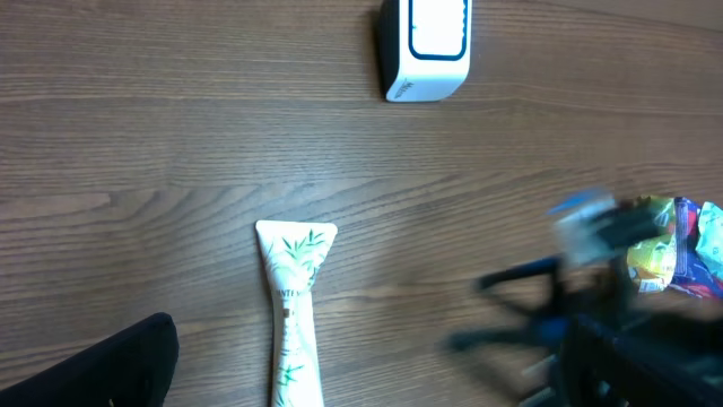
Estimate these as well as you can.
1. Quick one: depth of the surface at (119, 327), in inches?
12.3in
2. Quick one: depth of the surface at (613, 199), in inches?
21.9in
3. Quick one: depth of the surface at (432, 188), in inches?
17.4in
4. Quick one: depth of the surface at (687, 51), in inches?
26.5in
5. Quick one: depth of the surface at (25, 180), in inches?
11.9in
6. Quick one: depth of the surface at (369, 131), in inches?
16.6in
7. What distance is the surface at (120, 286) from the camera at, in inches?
12.4in
